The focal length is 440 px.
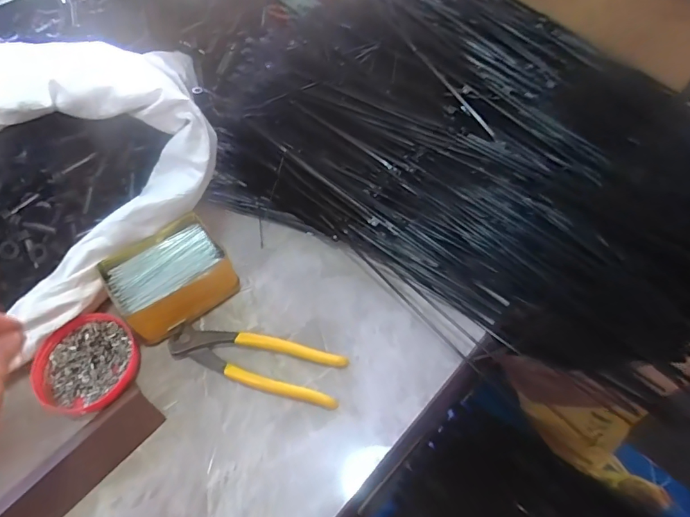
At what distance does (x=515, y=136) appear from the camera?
0.46m

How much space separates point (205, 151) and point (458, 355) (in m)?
0.29

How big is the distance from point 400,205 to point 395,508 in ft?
2.65

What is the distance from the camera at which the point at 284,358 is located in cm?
40.9

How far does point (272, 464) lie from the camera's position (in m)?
0.36

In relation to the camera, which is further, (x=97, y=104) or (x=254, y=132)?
(x=254, y=132)

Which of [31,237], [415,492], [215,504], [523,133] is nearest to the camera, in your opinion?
[215,504]

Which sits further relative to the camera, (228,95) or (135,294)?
(228,95)

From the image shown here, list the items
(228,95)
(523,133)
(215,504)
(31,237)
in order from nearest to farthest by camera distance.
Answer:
(215,504), (31,237), (523,133), (228,95)

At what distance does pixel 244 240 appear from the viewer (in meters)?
0.48

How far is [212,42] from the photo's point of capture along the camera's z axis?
23.38 inches

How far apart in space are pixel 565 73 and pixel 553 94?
33 mm

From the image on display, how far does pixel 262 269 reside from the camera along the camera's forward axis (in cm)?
46.3

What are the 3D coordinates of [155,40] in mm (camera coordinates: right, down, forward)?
(-258, -296, 580)

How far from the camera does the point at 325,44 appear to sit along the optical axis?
21.69 inches

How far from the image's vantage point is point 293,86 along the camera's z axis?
19.52 inches

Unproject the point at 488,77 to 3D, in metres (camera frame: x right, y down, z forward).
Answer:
(0.151, -0.192, 0.478)

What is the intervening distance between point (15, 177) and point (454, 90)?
0.46 m

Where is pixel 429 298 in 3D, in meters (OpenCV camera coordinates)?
(0.082, 0.039, 0.435)

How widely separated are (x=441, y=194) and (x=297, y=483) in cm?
30.2

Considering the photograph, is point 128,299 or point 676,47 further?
point 676,47

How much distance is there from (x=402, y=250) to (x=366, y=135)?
0.14 meters

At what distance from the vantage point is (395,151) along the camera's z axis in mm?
475
